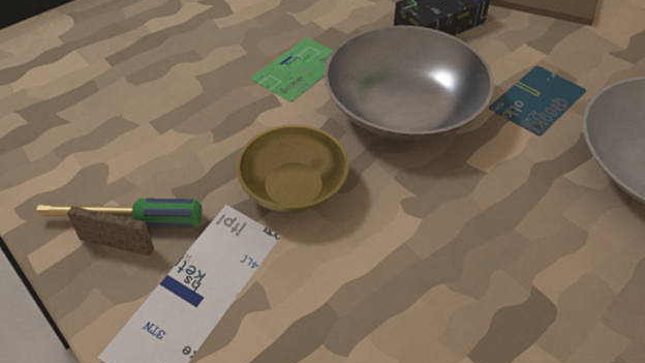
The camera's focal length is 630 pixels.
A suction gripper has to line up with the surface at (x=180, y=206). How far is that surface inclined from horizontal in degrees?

8

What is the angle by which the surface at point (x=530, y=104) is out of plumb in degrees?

90

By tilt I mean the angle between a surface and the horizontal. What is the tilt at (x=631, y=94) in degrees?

49

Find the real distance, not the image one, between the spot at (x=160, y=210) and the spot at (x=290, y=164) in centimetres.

11.4

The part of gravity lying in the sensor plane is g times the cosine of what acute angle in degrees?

49

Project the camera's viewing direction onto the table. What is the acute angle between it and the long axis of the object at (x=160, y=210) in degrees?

89

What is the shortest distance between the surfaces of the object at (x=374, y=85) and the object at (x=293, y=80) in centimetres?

2.8

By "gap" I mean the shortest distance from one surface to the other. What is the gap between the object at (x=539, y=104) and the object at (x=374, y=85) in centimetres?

2.3

